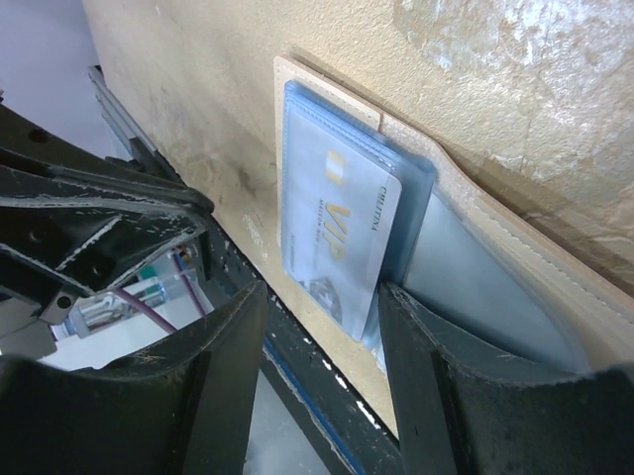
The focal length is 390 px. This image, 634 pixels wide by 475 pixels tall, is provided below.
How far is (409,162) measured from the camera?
0.370ft

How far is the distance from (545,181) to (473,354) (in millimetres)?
44

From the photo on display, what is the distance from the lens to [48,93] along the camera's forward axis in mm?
530

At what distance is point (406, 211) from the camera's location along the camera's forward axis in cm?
11.7

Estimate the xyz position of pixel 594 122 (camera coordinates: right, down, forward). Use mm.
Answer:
(54, -24, 77)

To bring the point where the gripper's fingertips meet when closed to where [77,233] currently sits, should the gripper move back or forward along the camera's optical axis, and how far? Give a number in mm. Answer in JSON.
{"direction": "forward", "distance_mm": 25}

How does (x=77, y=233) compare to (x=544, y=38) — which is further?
(x=77, y=233)

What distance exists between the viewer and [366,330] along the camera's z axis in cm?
16.1

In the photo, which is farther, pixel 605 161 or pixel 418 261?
pixel 418 261

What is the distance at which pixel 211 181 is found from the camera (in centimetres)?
29.1

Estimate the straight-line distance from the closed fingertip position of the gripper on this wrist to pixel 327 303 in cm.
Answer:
2.6

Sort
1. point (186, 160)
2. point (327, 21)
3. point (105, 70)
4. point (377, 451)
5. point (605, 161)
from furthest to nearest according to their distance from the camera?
1. point (105, 70)
2. point (186, 160)
3. point (377, 451)
4. point (327, 21)
5. point (605, 161)

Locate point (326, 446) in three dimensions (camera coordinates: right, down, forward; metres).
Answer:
(0.001, 0.142, 0.270)

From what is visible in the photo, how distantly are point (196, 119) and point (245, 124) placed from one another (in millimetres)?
79

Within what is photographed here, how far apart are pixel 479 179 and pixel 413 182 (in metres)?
0.018

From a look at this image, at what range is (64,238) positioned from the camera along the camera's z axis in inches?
6.93

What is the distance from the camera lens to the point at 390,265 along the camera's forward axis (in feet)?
0.442

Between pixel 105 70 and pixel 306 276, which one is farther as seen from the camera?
pixel 105 70

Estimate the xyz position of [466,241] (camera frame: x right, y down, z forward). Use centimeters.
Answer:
(4.2, 0.0, 11.4)

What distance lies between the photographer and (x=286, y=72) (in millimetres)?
154

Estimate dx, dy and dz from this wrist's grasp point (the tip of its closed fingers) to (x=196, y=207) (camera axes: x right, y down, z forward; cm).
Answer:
(-5.0, -3.2, 0.7)

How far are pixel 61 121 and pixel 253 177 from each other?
0.503m

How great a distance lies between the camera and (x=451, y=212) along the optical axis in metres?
0.115

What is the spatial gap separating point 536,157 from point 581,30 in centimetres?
2.6

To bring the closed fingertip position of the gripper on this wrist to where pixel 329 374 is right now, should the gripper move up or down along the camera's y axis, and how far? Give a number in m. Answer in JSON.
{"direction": "down", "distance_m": 0.060}

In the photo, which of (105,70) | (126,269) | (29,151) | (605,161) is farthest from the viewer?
(105,70)

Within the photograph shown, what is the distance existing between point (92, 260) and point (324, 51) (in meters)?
0.142
